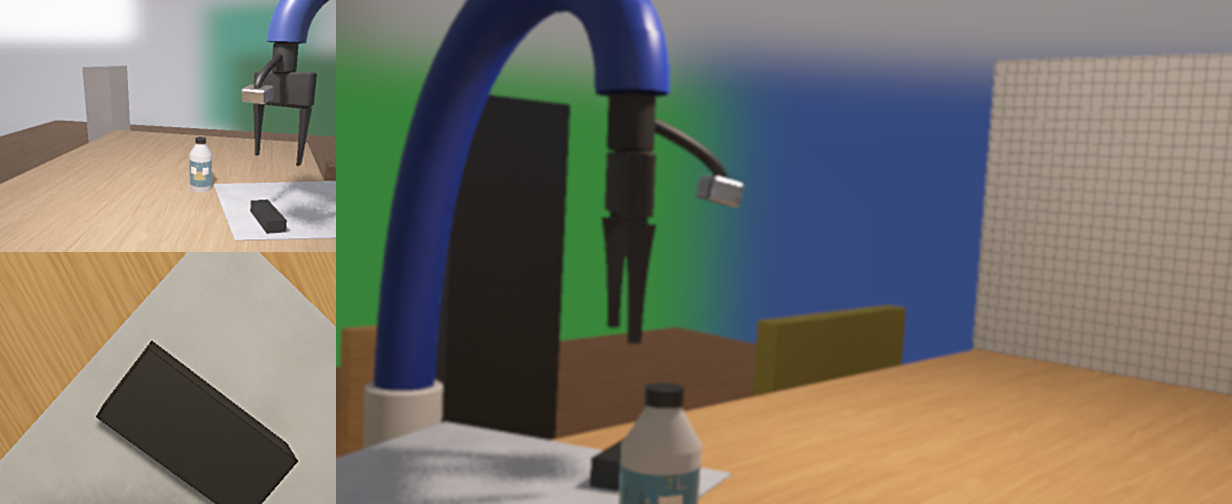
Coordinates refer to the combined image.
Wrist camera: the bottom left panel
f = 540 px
Estimate depth: the block at (197, 433). Report lengths in centimeters. A rough figure will do. Leave out the unit.

25

Estimate the camera's range to point (171, 346). Report lengths in centimeters. A rough figure will do. Leave out the unit.

28

Has point (144, 497) got more than 10 cm of space between it and the camera? Return a boolean.

true

